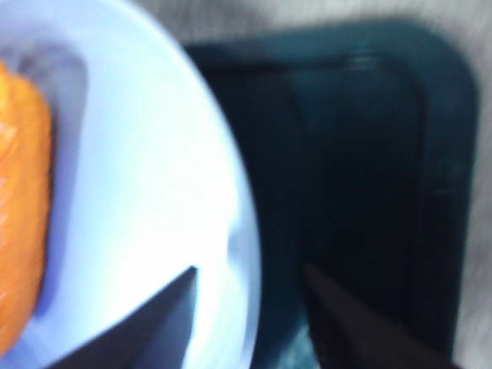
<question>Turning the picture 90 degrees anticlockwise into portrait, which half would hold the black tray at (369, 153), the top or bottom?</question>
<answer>top</answer>
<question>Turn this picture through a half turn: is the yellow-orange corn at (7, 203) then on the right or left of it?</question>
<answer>right</answer>
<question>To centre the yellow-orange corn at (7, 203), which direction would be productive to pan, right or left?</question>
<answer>left</answer>
